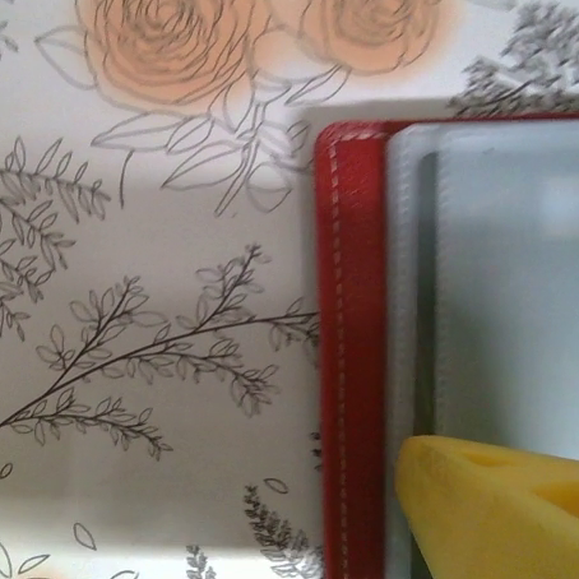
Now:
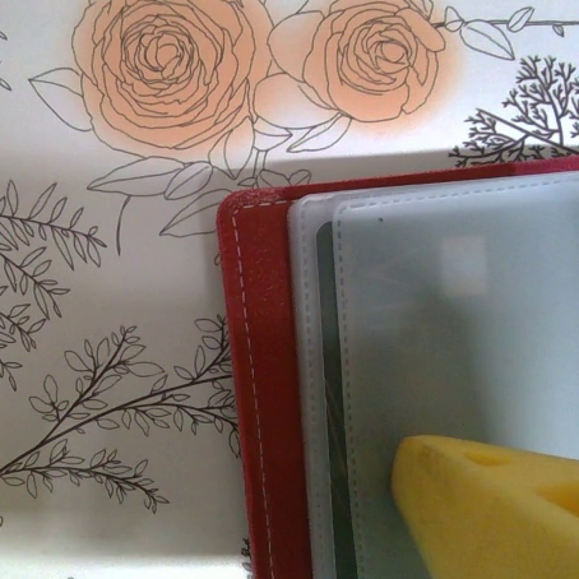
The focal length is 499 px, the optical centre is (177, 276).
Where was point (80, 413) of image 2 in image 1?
[86, 362]
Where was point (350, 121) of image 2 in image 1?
[348, 73]
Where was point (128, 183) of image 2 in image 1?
[130, 138]
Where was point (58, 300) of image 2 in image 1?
[63, 252]
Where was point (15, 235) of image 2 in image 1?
[23, 190]
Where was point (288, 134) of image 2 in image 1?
[287, 87]
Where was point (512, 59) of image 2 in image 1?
[509, 9]
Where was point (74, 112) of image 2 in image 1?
[78, 71]
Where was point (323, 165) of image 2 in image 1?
[325, 115]
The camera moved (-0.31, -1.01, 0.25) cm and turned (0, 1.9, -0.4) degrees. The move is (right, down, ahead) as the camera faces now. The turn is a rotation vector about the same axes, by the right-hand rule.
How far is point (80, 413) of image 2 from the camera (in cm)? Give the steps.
In image 1: (86, 362)
Lens distortion: small
Without the rotation = (86, 362) rotated by (0, -1.9, 0.4) degrees = (68, 362)
Parallax in y = 362 - 413 = -51 px
Pixels from centre = 362 - 276 = 86 px
Depth = (focal length * move down - pixels from centre * move ahead) / parallax = (499 * (-1.01) - 86 * 0.25) / (-51) = (-503.99 - 21.5) / (-51) = -525.49 / (-51) = 10.3 cm
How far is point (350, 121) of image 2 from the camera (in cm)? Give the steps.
In image 1: (348, 73)
Lens distortion: small
Without the rotation = (348, 73) rotated by (0, -1.9, 0.4) degrees = (331, 76)
Parallax in y = 76 - 121 = -45 px
Pixels from centre = 76 - 276 = -200 px
Depth = (focal length * move down - pixels from centre * move ahead) / parallax = (499 * (-1.01) - (-200) * 0.25) / (-45) = (-503.99 - (-50)) / (-45) = -453.99 / (-45) = 10.1 cm
